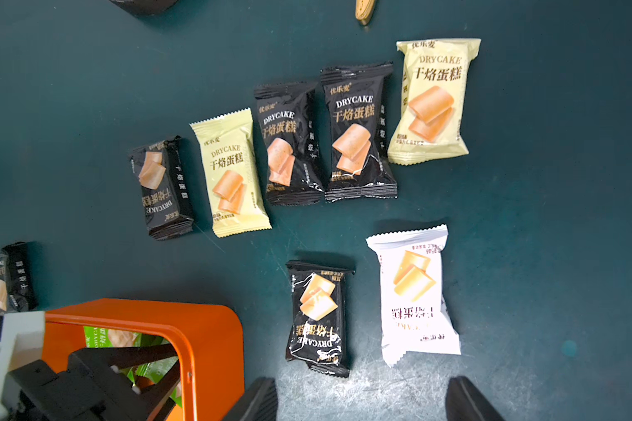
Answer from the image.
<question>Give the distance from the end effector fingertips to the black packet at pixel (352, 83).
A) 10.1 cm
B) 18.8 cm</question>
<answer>B</answer>
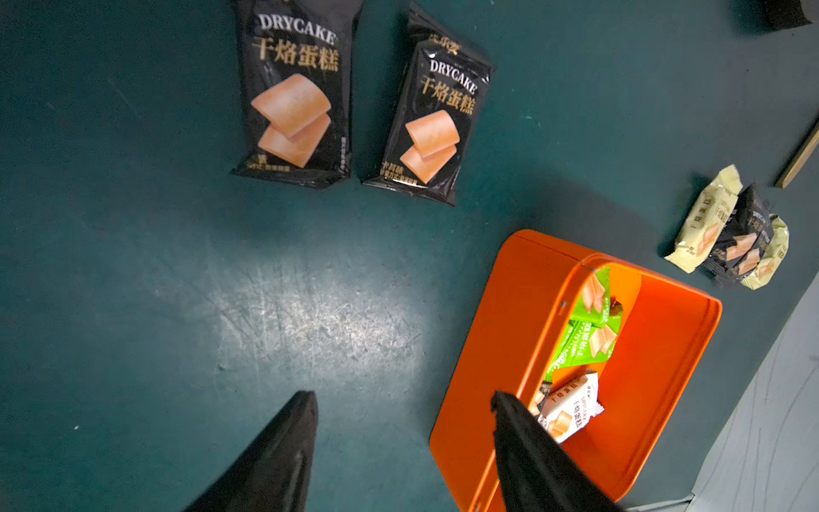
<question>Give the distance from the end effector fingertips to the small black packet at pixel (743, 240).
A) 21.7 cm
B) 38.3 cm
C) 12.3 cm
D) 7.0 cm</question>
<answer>B</answer>
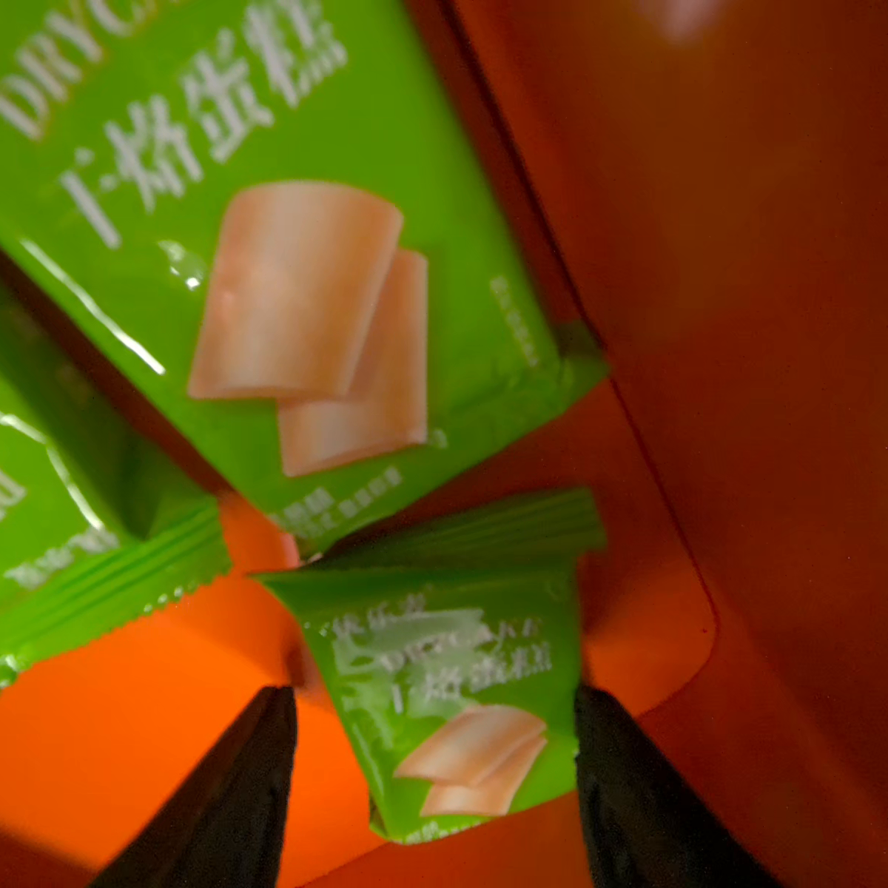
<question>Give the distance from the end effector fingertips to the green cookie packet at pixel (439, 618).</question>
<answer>2.7 cm</answer>
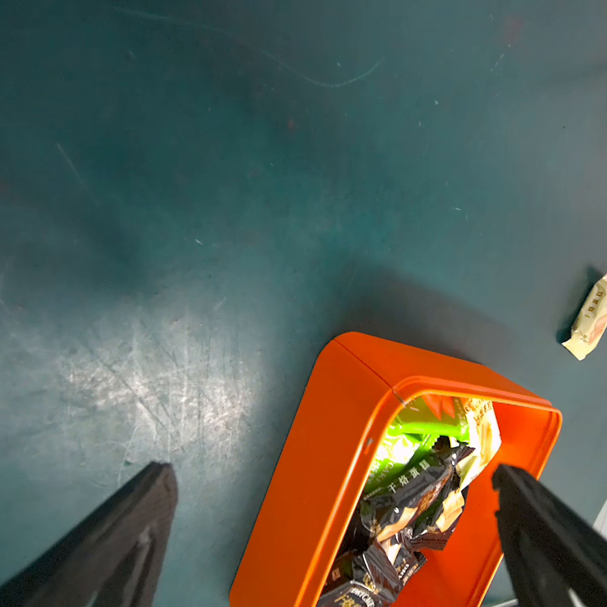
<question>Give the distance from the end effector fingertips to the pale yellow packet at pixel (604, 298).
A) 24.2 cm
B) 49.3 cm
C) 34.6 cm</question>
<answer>C</answer>
